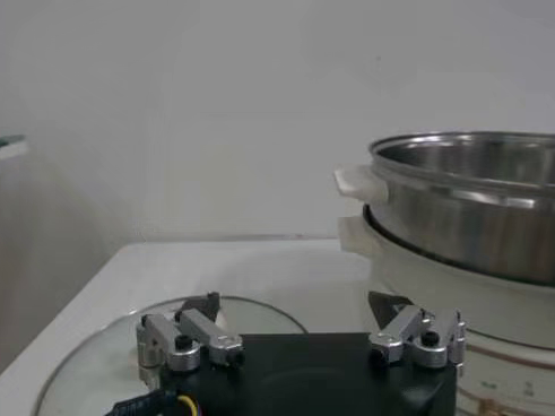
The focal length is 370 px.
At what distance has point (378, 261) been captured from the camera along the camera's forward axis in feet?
1.20

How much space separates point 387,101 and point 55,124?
588 mm

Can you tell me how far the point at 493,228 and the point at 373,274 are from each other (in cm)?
15.0

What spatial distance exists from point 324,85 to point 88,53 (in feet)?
1.32

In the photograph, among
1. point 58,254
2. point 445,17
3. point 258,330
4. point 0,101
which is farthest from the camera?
point 58,254

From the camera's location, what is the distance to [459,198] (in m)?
0.27

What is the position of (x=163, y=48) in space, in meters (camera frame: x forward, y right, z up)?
(0.617, -0.190, 0.266)

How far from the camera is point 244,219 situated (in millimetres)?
715

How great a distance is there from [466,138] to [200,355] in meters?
0.46

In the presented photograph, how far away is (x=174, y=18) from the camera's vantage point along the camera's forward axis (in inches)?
23.72

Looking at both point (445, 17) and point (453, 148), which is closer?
point (453, 148)

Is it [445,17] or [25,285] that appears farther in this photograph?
[25,285]

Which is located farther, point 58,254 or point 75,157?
point 58,254

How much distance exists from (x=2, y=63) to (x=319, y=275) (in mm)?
642

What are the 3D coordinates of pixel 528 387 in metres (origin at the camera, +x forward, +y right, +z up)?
(0.287, 0.197, -0.140)

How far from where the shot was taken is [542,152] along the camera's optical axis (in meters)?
0.45

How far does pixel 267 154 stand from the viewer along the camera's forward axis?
2.210ft

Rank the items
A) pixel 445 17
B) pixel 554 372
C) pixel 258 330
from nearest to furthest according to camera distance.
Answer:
1. pixel 554 372
2. pixel 258 330
3. pixel 445 17

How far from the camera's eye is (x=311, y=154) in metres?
0.67

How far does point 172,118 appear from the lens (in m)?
0.65

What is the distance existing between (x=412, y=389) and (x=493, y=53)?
657mm

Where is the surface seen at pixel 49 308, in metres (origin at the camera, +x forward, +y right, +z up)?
(0.782, -0.488, -0.213)

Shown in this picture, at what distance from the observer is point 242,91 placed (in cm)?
63.9
